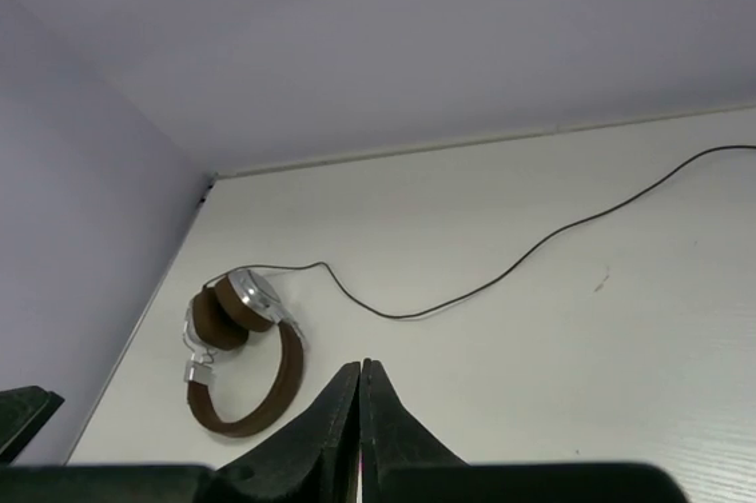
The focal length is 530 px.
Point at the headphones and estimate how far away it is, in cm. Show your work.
Position in the image: (239, 306)
Opposite edges: (243, 268), (243, 436)
Size in pixels = 436 - 268 = 168 px
True size ≈ 18.6 cm
Depth = focal length * true size / size in pixels = 530 * 18.6 / 168 = 58.7 cm
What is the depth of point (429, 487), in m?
0.033
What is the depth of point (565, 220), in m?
0.508
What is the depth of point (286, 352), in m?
0.560
